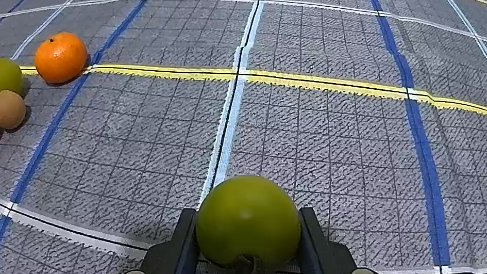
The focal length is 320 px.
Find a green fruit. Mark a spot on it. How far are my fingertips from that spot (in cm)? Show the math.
Where the fingertips would meet: pixel (246, 223), depth ≈ 12.9 cm
Green fruit: pixel (248, 220), depth ≈ 9.7 cm
Forward = object depth - fingertip depth = 9.7 - 12.9 = -3.2 cm
Right of the fingertips ≈ 0.0 cm
Down from the fingertips ≈ -1.0 cm
Straight-line distance = √(forward² + right² + down²) = √((-3.2)² + 0.0² + (-1.0)²) = 3.4 cm
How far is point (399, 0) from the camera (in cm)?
26.1
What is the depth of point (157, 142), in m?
0.157
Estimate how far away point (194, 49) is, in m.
0.207
